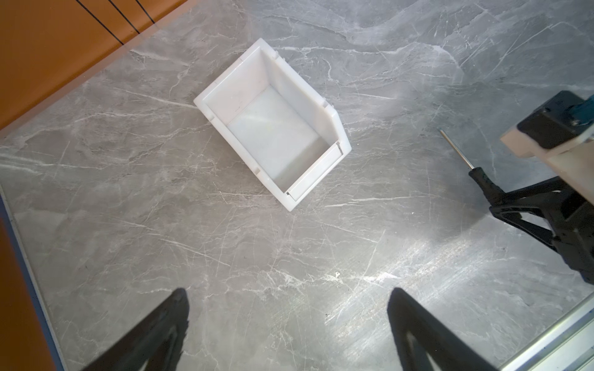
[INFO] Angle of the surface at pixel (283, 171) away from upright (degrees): 89°
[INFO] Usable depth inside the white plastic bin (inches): 3.0 inches
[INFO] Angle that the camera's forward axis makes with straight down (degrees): 9°
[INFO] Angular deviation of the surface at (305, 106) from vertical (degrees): 0°
